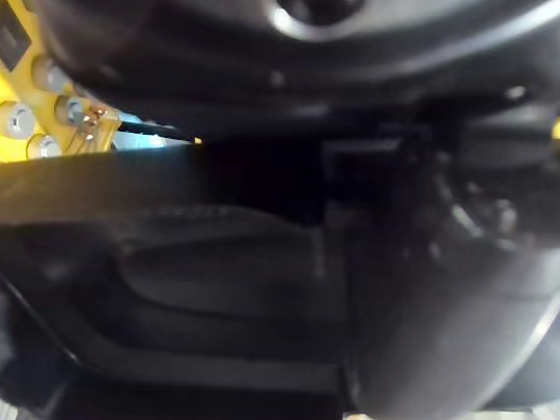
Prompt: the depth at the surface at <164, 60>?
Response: I'd estimate 1.9 in.

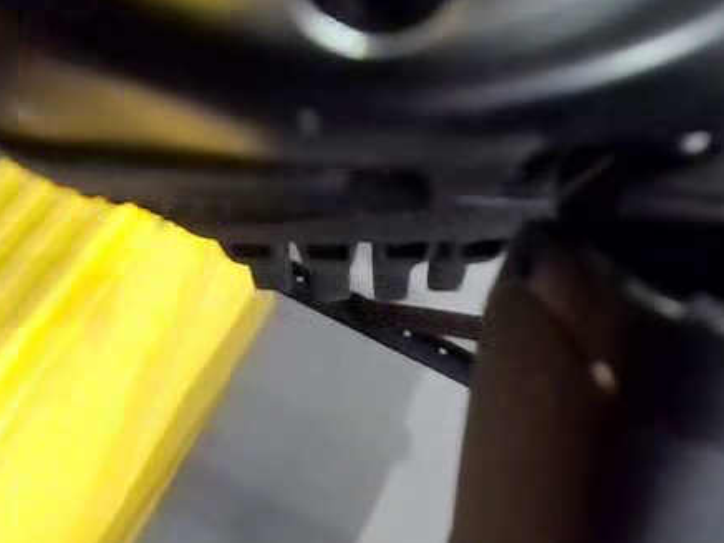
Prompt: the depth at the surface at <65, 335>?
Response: I'd estimate 7.0 in.

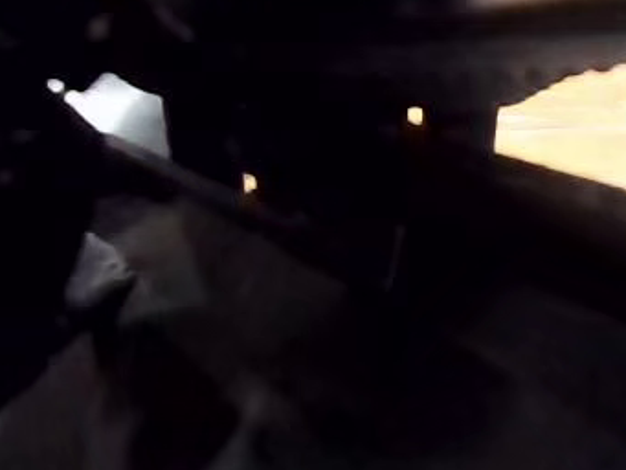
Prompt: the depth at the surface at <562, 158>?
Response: I'd estimate 7.9 in.

